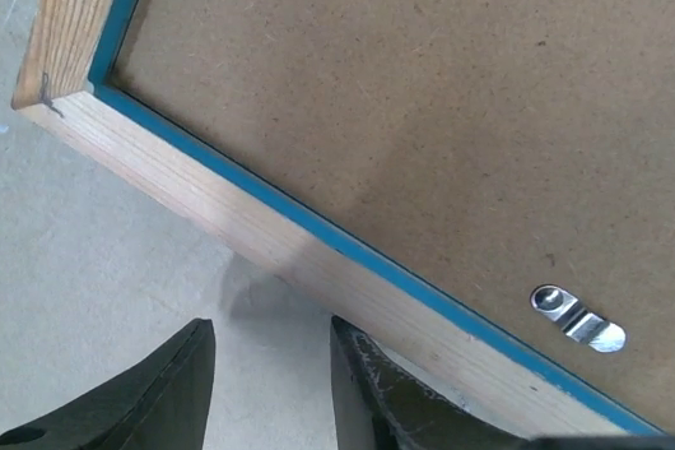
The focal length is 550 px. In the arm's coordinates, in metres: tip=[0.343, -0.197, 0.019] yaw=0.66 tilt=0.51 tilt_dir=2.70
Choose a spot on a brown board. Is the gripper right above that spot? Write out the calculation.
Brown board: at (531, 96)
Where the gripper would land: (282, 312)
Gap right in the image ≈ 0.056 m
Gap up in the image ≈ 0.063 m
Image right, in the arm's axes = (cos(yaw), sin(yaw)) = (cos(0.66), sin(0.66)) = (0.790, 0.613)
Image up, in the arm's axes = (-sin(yaw), cos(yaw)) = (-0.613, 0.790)
Move = gap right · image right + gap up · image up = 0.056 · (0.790, 0.613) + 0.063 · (-0.613, 0.790) = (0.006, 0.084) m
Target = tip + move = (0.343, -0.197) + (0.006, 0.084) = (0.349, -0.113) m
Length of the move = √(0.006² + 0.084²) = 0.084 m
Lined up (within 0.02 m)? 0.084 ≥ 0.02, so no
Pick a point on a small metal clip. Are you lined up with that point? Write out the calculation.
Small metal clip: at (596, 332)
Where the gripper would land: (282, 312)
Gap right in the image ≈ 0.081 m
Gap up in the image ≈ 0.007 m (measured parallel to the ground, though from here the point appears below the landing spot)
Image right, in the arm's axes = (cos(yaw), sin(yaw)) = (cos(0.66), sin(0.66)) = (0.790, 0.613)
Image up, in the arm's axes = (-sin(yaw), cos(yaw)) = (-0.613, 0.790)
Move = gap right · image right + gap up · image up = 0.081 · (0.790, 0.613) + 0.007 · (-0.613, 0.790) = (0.060, 0.055) m
Target = tip + move = (0.343, -0.197) + (0.060, 0.055) = (0.403, -0.142) m
Length of the move = √(0.060² + 0.055²) = 0.081 m
Lined up (within 0.02 m)? 0.081 ≥ 0.02, so no
